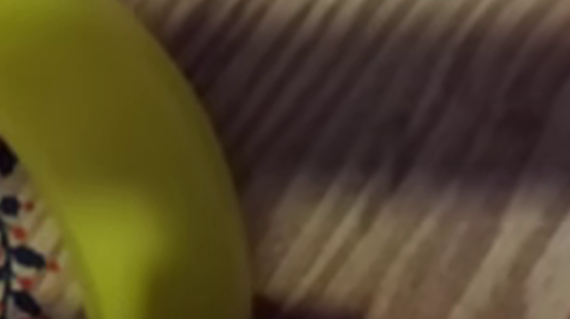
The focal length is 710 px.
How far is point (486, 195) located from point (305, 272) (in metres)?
0.04

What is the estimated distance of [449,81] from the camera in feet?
0.51

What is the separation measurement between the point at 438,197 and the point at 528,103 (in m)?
0.03

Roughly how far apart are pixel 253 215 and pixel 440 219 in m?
0.04

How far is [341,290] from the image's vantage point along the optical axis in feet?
0.53

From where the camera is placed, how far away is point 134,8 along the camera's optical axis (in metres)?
0.15

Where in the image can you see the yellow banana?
(114,182)

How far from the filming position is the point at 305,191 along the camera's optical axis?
6.27 inches

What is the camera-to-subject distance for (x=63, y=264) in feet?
0.51

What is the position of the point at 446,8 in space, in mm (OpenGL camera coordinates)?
(36, 34, -153)

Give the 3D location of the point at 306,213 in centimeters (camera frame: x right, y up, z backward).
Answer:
(0.5, -1.2, -16.0)

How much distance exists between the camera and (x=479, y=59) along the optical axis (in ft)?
0.50

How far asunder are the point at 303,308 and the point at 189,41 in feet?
0.22

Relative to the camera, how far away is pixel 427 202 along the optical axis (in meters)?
0.16

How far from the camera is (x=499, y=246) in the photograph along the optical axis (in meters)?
0.16
